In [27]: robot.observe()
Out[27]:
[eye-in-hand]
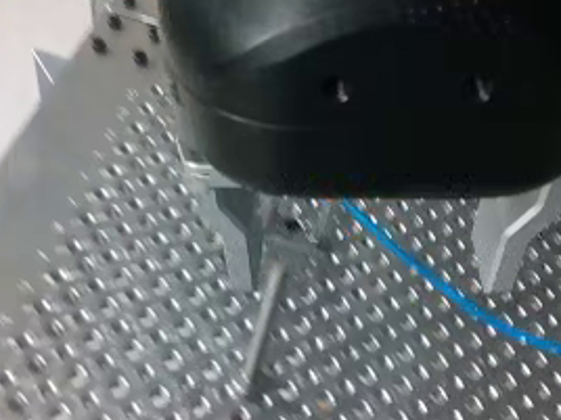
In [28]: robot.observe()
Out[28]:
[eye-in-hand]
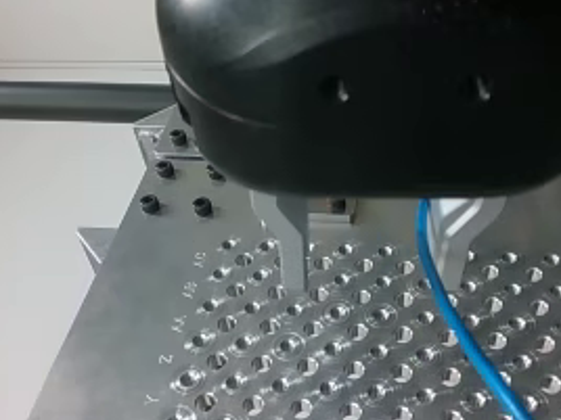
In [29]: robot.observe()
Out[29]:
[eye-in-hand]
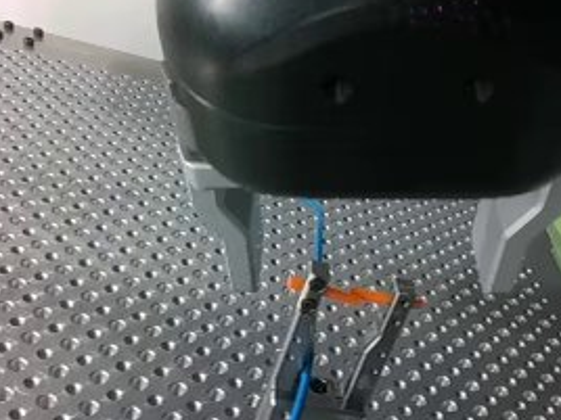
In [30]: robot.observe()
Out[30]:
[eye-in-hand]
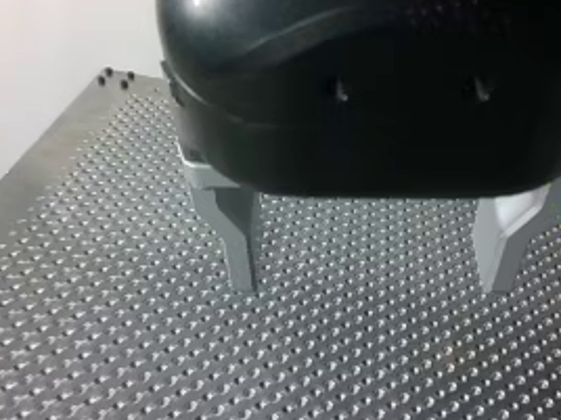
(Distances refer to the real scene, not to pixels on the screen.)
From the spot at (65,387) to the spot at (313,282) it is 0.231 m.
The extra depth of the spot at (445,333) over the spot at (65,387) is 0.085 m.
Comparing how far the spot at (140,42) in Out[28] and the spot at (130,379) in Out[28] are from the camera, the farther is the spot at (140,42) in Out[28].
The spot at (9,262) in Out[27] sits 0.345 m from the camera.
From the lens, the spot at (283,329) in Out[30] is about 0.541 m away.
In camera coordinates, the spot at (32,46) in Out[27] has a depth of 0.513 m.
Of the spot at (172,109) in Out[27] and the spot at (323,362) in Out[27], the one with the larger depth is the spot at (172,109) in Out[27].
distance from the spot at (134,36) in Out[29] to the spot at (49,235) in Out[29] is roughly 0.401 m
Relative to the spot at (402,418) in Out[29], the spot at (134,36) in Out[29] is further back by 0.405 m.
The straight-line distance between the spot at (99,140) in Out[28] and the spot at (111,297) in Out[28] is 1.467 m.
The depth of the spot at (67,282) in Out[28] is 1.359 m.
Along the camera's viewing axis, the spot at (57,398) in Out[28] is 0.272 m out.
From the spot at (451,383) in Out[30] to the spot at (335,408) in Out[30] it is 0.104 m.
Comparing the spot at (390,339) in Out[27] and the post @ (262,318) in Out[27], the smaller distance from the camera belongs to the post @ (262,318) in Out[27].
